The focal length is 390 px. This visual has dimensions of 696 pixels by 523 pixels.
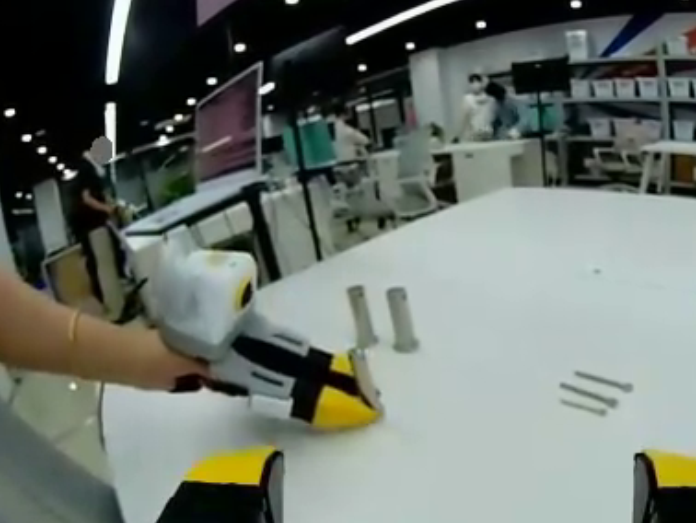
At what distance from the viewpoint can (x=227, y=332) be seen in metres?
0.27

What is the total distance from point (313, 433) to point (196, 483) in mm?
188

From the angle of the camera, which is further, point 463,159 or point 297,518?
point 463,159

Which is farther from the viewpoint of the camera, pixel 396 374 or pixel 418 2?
pixel 418 2

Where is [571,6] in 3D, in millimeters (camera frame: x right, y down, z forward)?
(2860, -3755, 4009)

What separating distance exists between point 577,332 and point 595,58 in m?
5.51

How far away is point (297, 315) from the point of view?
21.15 inches

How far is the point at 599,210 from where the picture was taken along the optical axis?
72.9cm

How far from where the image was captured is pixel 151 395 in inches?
16.09

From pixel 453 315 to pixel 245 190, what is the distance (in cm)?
49.2

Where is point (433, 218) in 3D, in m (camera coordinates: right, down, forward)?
(0.203, -0.105, 0.918)

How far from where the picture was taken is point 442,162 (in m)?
3.82

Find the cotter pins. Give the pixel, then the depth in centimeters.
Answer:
[597,400], 23.8 centimeters

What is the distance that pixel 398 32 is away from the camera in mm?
5940

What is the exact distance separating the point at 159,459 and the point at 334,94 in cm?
198.0

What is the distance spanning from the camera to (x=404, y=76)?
6526 mm

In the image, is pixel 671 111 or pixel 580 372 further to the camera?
pixel 671 111

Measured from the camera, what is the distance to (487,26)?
5252mm
